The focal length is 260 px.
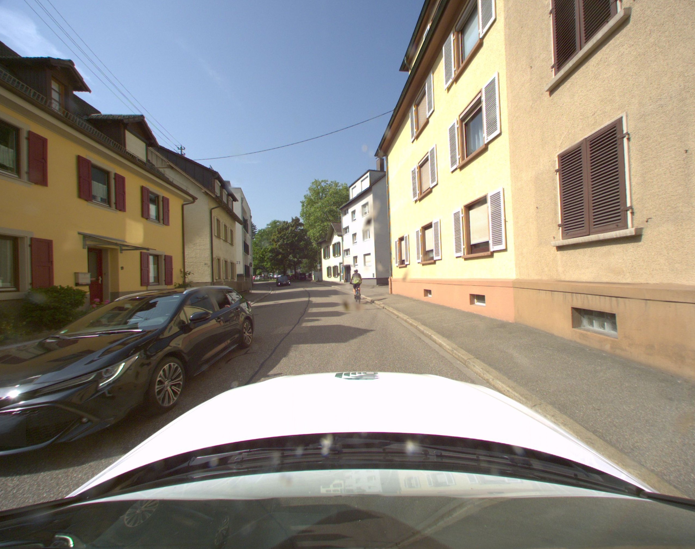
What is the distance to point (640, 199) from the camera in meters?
3.32

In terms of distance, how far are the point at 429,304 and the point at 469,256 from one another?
10.4 feet

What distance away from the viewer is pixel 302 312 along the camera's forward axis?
1066 centimetres

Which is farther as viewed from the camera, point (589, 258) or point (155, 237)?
point (155, 237)

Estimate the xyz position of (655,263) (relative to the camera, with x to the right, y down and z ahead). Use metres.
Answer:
(3.83, -0.14, 3.18)

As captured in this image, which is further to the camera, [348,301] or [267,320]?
[348,301]

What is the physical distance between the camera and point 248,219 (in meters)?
36.9

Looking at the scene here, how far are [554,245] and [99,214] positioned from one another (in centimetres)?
1274

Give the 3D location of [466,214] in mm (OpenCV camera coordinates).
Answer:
(3740, -1847, 8174)

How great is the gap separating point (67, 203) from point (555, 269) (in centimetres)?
1254

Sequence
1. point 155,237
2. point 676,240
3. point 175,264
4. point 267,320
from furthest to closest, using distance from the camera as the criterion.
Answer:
point 175,264 > point 155,237 > point 267,320 > point 676,240

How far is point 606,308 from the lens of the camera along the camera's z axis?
12.4ft

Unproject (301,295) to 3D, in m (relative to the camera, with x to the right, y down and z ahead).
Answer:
(-3.42, 1.55, 19.91)

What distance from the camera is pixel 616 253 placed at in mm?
3663

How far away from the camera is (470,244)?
8.16m

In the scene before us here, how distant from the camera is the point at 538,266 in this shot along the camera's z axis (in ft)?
17.5

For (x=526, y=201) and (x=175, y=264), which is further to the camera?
(x=175, y=264)

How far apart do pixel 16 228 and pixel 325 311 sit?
8.76m

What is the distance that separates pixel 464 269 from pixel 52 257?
38.6 feet

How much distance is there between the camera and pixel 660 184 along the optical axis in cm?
308

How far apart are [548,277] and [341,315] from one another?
6346 millimetres

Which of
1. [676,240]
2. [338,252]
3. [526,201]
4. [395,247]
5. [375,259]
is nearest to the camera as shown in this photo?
[676,240]

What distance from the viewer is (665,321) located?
3.04m
